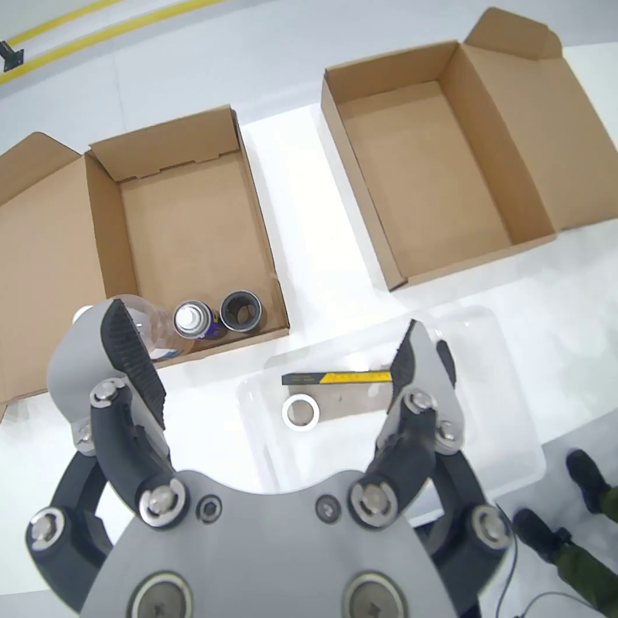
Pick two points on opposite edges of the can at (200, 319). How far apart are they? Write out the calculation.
Physical size ≈ 4.2 cm
Edges: (200, 301), (200, 339)
Size in the image = 339 - 301 = 38 px
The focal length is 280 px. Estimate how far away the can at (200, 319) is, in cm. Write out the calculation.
Distance = focal length * physical size / size in the image = 280 * 4.2 / 38 = 30.9 cm
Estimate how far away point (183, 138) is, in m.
0.396
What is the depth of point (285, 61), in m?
1.410
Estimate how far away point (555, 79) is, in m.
0.429
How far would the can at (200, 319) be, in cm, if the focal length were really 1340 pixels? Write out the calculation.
Distance = focal length * physical size / size in the image = 1340 * 4.2 / 38 = 148.1 cm
